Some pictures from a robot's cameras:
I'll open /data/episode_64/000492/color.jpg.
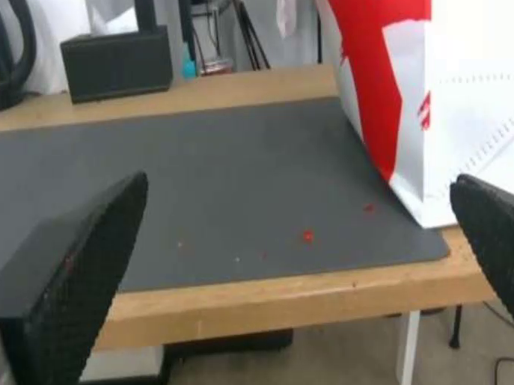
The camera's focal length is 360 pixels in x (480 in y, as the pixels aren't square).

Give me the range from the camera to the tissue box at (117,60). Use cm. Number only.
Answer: 74.4
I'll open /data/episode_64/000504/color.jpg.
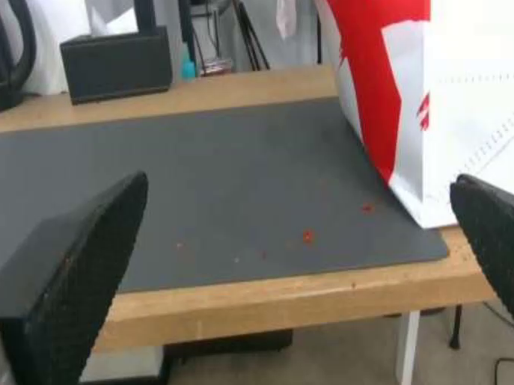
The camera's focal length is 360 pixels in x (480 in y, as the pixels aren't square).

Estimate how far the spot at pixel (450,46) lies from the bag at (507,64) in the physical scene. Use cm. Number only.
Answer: 4.3
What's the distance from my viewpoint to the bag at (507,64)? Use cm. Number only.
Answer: 25.7
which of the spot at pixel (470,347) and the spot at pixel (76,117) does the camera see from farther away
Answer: spot at pixel (470,347)
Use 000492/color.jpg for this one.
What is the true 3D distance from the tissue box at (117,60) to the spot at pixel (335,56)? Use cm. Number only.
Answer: 53.9
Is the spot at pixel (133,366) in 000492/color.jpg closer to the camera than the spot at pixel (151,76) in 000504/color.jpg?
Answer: No.
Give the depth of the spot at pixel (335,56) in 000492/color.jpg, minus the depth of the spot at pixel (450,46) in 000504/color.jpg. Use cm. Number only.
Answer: 9.7
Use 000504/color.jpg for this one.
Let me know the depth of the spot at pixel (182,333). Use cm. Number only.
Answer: 25.8
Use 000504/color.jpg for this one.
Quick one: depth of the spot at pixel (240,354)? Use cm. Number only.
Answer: 130.0
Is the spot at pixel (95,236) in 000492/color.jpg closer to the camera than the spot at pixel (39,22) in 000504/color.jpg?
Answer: Yes.
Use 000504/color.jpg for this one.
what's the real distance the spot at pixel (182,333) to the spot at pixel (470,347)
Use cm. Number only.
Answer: 132.5
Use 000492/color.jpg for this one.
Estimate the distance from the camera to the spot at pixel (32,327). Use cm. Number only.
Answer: 7.0
